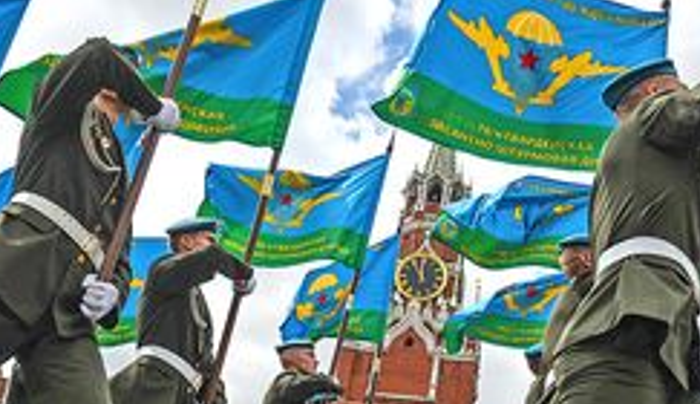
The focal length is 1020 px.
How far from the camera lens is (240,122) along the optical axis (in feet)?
29.8

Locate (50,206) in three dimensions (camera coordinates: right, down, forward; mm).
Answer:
(-1363, 26, 4713)

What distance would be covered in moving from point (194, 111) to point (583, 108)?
11.1ft

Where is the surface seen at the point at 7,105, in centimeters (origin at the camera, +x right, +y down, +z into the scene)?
(-307, -85, 936)

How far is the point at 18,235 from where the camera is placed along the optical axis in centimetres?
457

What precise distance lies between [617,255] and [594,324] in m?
0.37

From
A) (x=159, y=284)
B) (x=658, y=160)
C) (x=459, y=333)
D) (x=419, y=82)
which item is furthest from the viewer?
(x=459, y=333)

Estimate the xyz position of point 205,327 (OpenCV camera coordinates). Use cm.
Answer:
(-93, 81, 658)

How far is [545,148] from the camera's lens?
806 centimetres

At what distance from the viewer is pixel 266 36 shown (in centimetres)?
928

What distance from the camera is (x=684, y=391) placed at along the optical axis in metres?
3.65

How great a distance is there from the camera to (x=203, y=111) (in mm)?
9178

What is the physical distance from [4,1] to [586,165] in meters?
4.87

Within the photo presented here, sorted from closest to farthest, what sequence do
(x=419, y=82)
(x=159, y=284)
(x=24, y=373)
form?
(x=24, y=373) → (x=159, y=284) → (x=419, y=82)

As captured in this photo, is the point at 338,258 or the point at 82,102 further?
the point at 338,258

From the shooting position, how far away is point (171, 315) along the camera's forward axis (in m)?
6.28

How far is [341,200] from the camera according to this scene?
11981 mm

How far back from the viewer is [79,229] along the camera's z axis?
15.6 ft

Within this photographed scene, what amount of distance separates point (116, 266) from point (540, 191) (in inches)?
311

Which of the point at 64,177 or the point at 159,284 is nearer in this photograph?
the point at 64,177

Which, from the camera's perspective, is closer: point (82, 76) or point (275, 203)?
point (82, 76)

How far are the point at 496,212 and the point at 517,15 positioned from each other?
13.2 ft

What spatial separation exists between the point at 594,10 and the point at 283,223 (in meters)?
4.80
